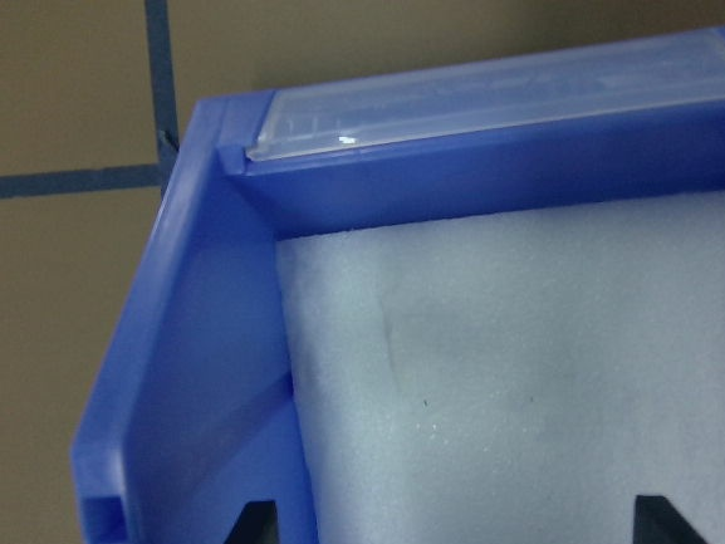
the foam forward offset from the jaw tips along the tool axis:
0.07m
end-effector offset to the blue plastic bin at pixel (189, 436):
Left by 0.07m; up by 0.02m; back by 0.01m
